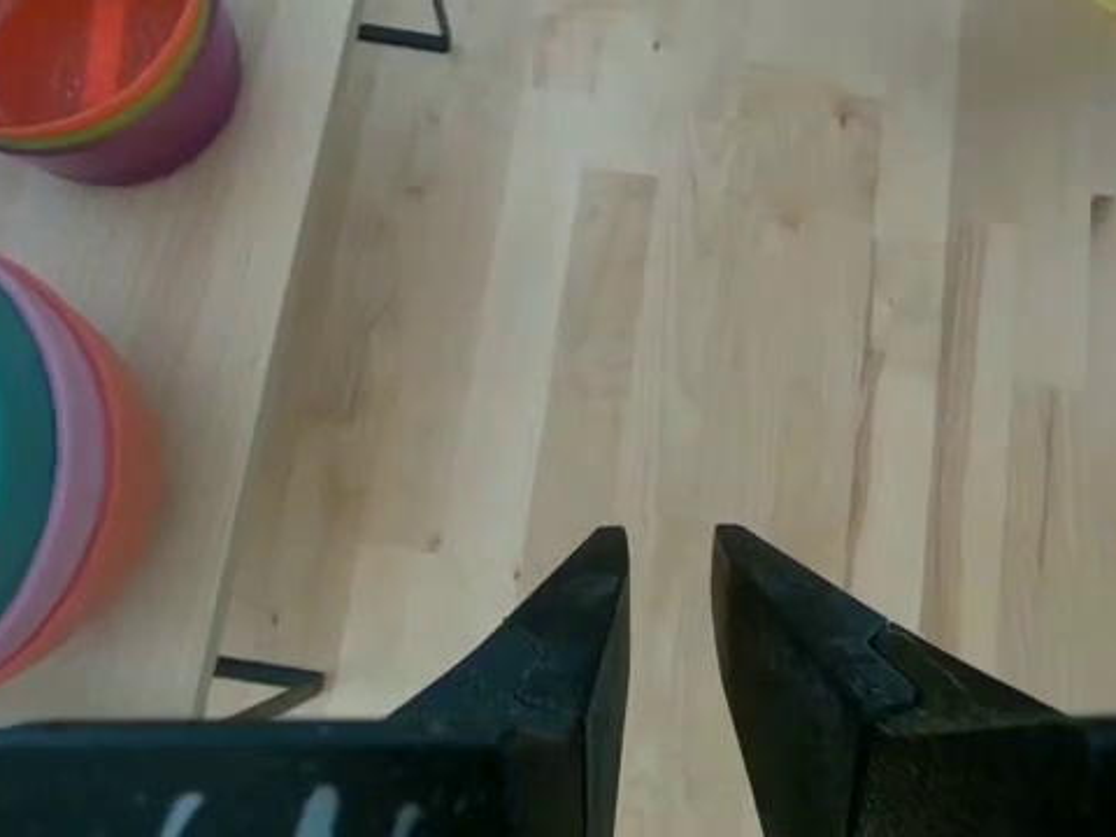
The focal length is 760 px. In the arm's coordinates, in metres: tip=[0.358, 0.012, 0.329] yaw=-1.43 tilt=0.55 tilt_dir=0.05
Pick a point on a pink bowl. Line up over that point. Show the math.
Pink bowl: at (82, 473)
Spot straight below the gripper: (602, 575)
Offset right in the image ≈ -0.153 m
Offset up in the image ≈ 0.026 m
Image right, in the arm's axes = (cos(yaw), sin(yaw)) = (cos(-1.43), sin(-1.43)) = (0.140, -0.990)
Image up, in the arm's axes = (-sin(yaw), cos(yaw)) = (0.990, 0.140)
Move = offset right * image right + offset up * image up = -0.153 * (0.140, -0.990) + 0.026 * (0.990, 0.140) = (0.004, 0.155) m
Target = tip + move = (0.358, 0.012) + (0.004, 0.155) = (0.362, 0.167) m
Length of the move = sqrt(0.004^2 + 0.155^2) = 0.155 m
Already lined up (within 0.02 m)? 0.155 >= 0.02, so no
